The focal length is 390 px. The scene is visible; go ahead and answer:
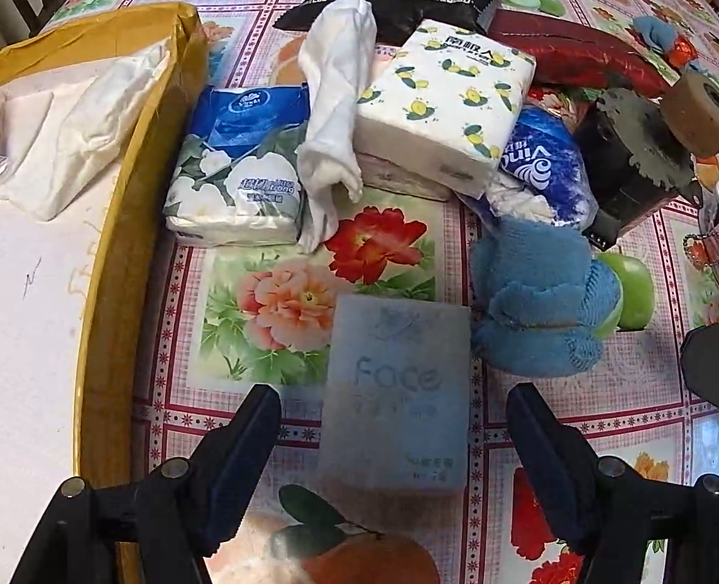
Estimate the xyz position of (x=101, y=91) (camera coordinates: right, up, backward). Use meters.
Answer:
(-0.124, 0.093, -0.134)

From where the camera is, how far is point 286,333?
0.145 meters

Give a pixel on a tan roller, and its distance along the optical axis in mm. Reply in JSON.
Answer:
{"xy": [701, 112], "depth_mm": 88}

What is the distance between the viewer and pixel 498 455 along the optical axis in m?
0.134

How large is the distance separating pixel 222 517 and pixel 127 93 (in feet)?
0.531

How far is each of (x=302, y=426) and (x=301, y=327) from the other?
0.037 m

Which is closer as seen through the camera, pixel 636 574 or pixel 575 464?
pixel 636 574

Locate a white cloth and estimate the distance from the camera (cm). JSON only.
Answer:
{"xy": [79, 127], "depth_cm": 13.3}

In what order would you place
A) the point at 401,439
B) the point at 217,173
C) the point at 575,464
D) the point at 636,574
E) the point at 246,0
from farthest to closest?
the point at 246,0 → the point at 217,173 → the point at 401,439 → the point at 575,464 → the point at 636,574

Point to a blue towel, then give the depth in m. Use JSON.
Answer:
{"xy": [532, 303], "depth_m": 0.116}

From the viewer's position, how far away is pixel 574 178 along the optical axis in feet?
0.412

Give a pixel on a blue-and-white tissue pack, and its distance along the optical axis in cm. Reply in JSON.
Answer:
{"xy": [236, 178], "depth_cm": 13.4}

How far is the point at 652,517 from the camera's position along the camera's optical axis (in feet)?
0.172

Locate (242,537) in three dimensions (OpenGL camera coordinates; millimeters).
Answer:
(-45, -91, -119)

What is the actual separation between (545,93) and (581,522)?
0.741ft

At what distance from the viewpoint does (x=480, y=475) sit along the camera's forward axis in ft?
0.430

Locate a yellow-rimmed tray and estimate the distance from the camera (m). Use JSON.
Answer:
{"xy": [117, 265], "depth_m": 0.112}

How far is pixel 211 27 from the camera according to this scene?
196mm

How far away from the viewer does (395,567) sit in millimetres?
118

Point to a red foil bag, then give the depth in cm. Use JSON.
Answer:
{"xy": [576, 52], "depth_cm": 16.1}

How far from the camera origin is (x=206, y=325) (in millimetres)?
144

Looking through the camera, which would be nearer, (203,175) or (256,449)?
(256,449)

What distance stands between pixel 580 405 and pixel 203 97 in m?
0.215
